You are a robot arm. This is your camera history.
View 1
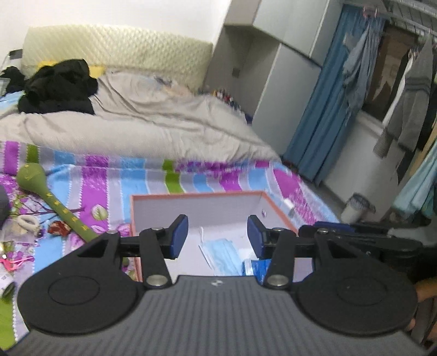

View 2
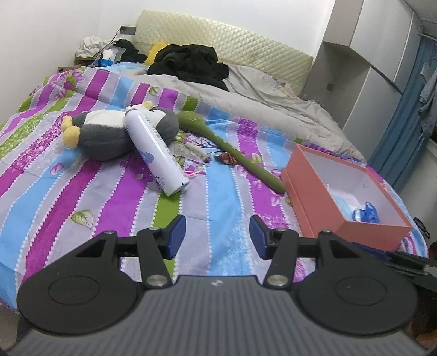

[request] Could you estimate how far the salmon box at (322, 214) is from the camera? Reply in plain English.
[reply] The salmon box at (322, 214) has a depth from the camera of 402 mm.
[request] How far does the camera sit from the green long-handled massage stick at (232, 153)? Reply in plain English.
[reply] In camera coordinates, the green long-handled massage stick at (232, 153) has a depth of 640 mm.
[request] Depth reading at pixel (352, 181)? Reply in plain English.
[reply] The camera sees pixel (352, 181) at a depth of 668 mm.
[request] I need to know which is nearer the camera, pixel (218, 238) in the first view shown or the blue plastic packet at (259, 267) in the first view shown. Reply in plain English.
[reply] Of the blue plastic packet at (259, 267) in the first view shown and pixel (218, 238) in the first view shown, the one nearer the lens is the blue plastic packet at (259, 267) in the first view shown.
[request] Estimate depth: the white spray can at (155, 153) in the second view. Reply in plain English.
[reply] The camera sees the white spray can at (155, 153) in the second view at a depth of 438 mm.
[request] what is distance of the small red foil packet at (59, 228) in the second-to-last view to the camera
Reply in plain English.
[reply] The distance between the lens and the small red foil packet at (59, 228) in the second-to-last view is 362 mm.
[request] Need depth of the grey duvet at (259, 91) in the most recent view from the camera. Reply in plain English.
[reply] The camera is separated from the grey duvet at (259, 91) in the most recent view by 1158 mm.
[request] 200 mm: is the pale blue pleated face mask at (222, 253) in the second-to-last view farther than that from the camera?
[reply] Yes.
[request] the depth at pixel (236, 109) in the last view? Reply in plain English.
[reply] Pixel (236, 109) in the last view lies at roughly 822 mm from the camera.
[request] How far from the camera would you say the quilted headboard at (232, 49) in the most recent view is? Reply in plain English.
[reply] The distance between the camera and the quilted headboard at (232, 49) in the most recent view comes out to 1828 mm.
